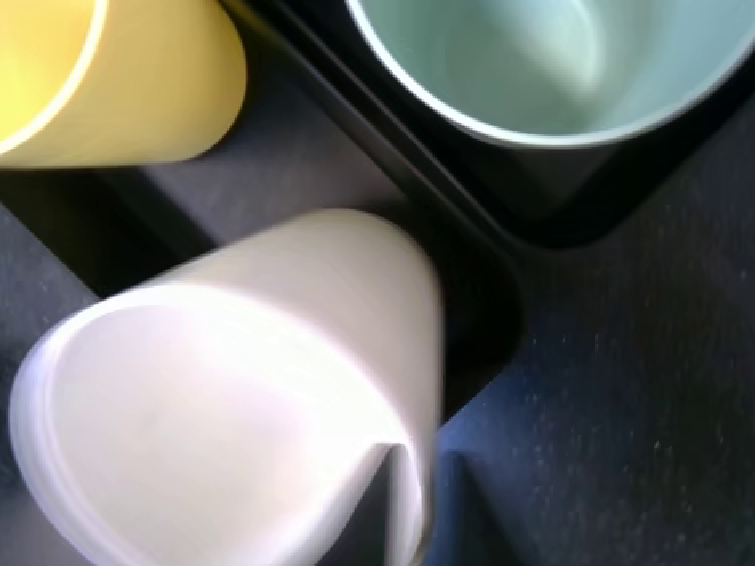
The gap between the jaw tips and the pale green cup at column 554, row 64 is about thirteen centimetres.
